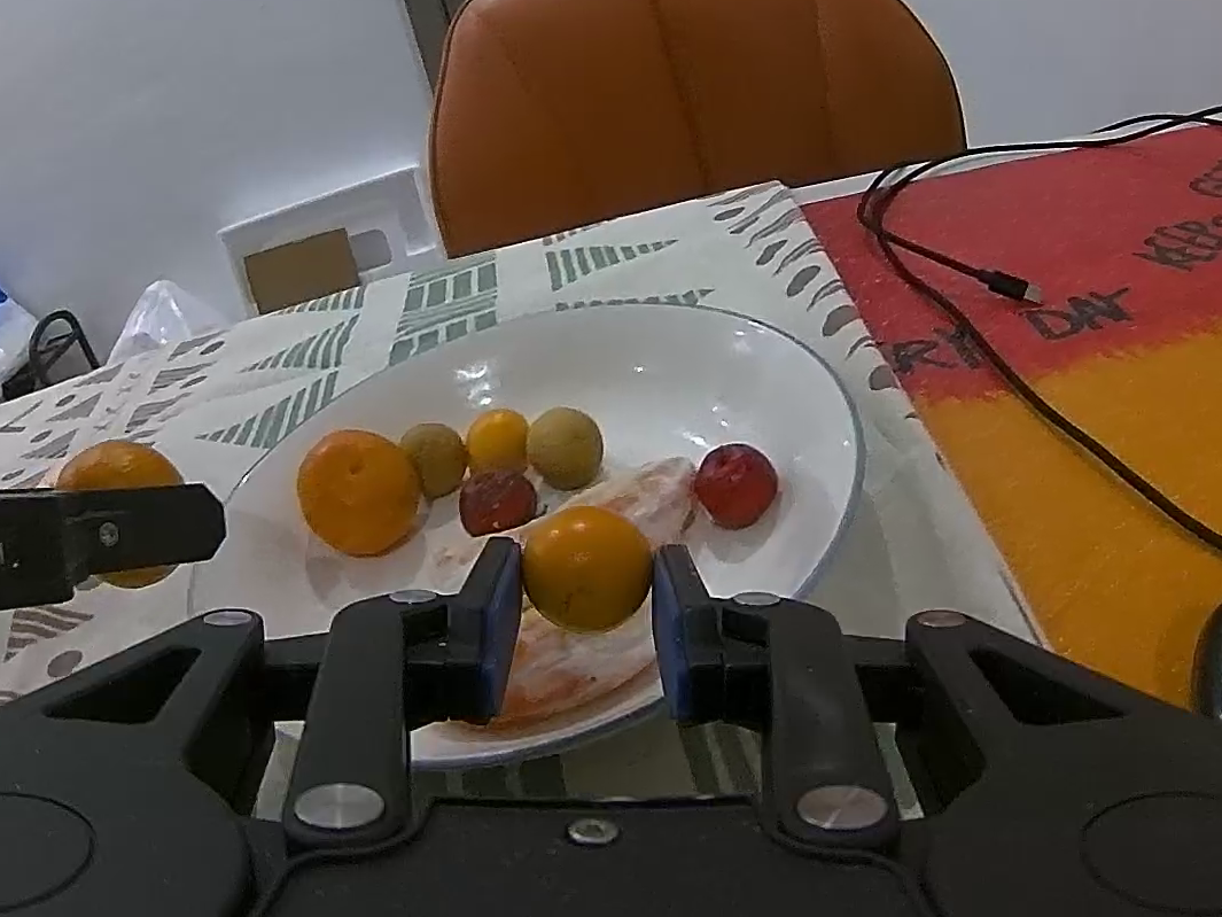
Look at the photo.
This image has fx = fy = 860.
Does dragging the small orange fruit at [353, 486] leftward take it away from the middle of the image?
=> yes
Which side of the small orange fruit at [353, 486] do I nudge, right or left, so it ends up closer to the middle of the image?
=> left
